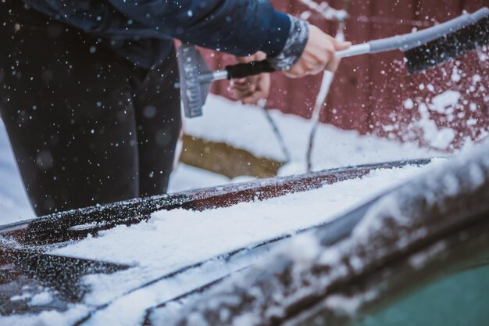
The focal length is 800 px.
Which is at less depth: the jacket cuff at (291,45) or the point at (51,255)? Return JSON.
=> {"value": "point at (51,255)"}
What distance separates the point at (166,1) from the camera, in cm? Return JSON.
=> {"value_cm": 152.4}
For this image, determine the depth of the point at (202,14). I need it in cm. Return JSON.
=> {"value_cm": 156.3}
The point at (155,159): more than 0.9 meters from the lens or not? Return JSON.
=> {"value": true}
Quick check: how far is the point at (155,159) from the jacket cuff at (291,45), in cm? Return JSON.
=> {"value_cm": 40.6}
